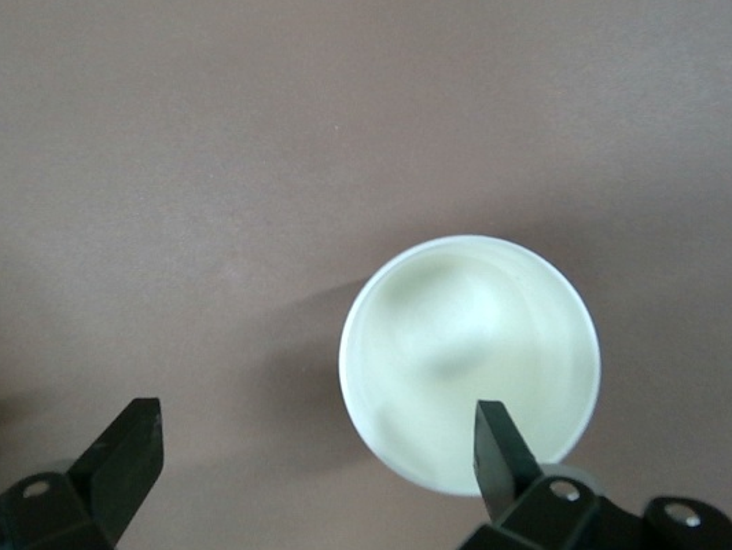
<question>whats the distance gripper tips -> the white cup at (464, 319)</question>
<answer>Something like 8.9 centimetres.</answer>
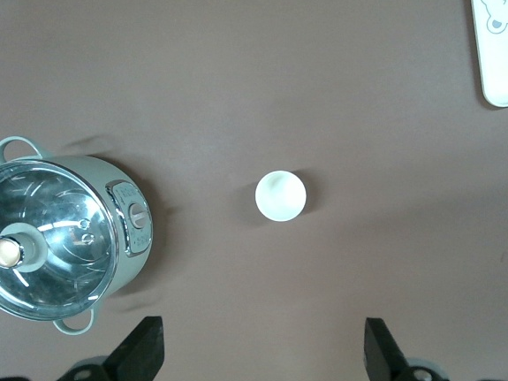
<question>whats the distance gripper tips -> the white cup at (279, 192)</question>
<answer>Something like 40.4 centimetres.</answer>
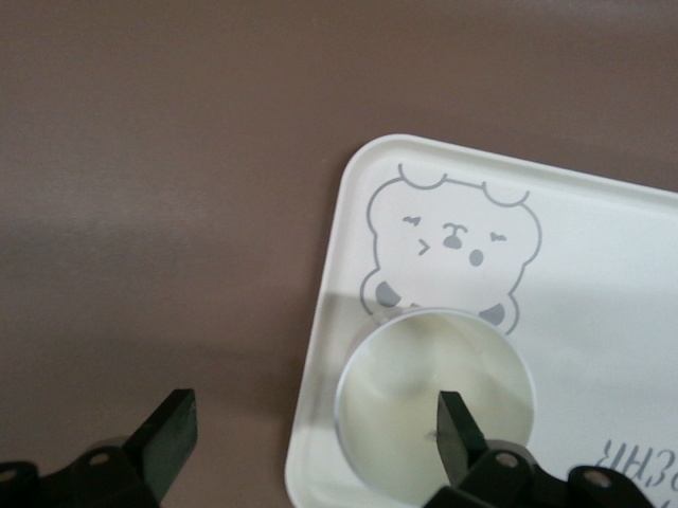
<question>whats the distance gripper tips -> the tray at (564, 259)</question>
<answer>Something like 17.4 centimetres.</answer>
